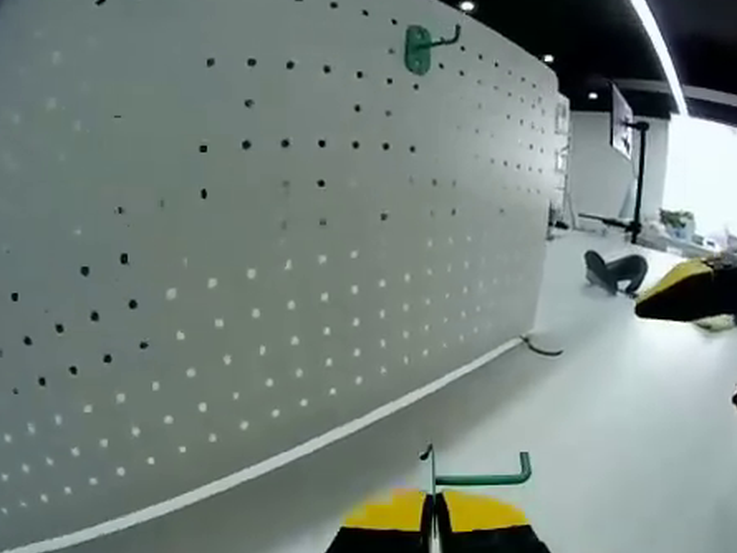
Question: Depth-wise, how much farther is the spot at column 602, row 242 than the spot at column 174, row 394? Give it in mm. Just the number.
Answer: 1178

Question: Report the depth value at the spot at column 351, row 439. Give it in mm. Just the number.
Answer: 276

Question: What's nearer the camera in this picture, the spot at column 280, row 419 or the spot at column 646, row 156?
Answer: spot at column 280, row 419

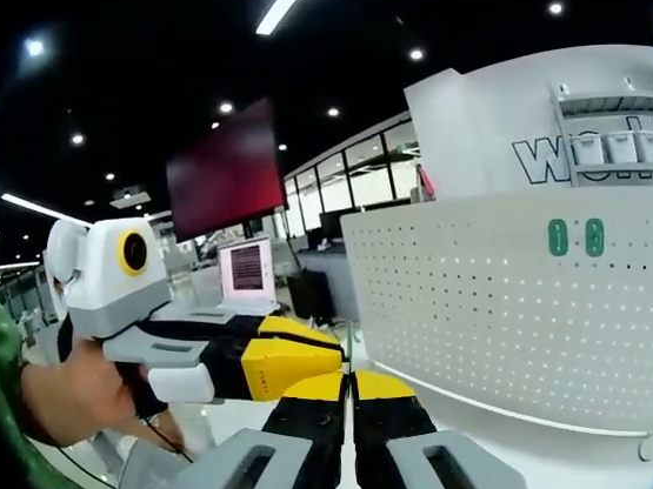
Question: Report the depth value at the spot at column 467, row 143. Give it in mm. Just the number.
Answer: 2111

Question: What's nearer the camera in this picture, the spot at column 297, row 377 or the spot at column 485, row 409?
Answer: spot at column 297, row 377

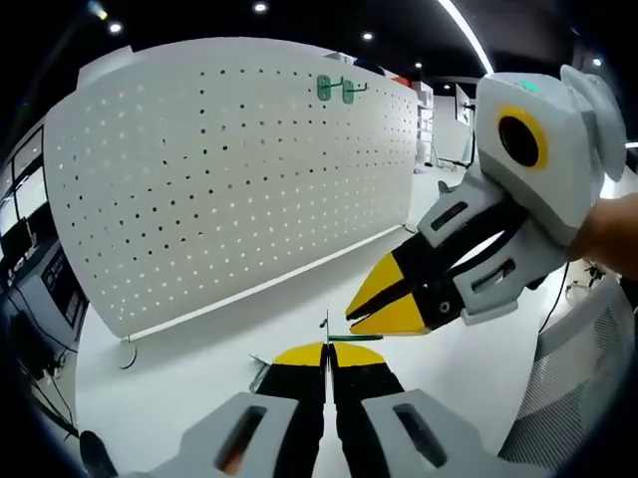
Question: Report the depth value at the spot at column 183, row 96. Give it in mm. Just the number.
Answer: 155

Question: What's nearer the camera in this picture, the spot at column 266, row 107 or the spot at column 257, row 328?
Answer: spot at column 266, row 107

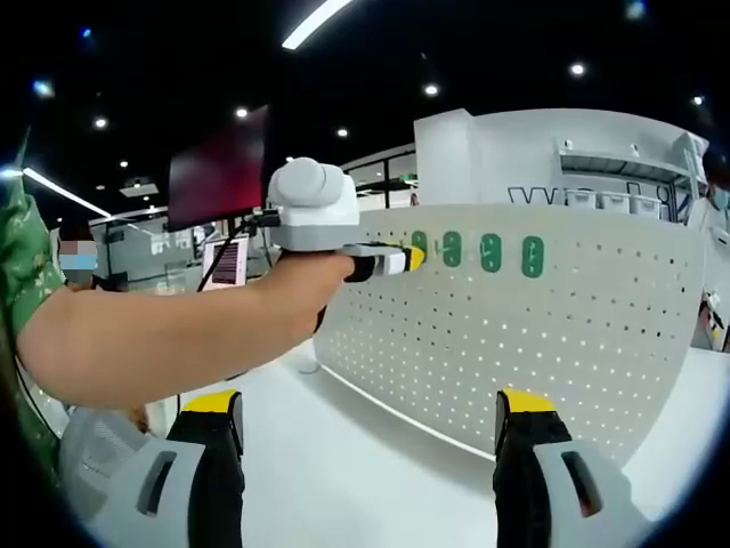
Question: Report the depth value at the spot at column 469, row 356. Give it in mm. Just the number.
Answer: 293

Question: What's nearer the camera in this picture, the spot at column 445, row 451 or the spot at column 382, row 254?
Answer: spot at column 382, row 254

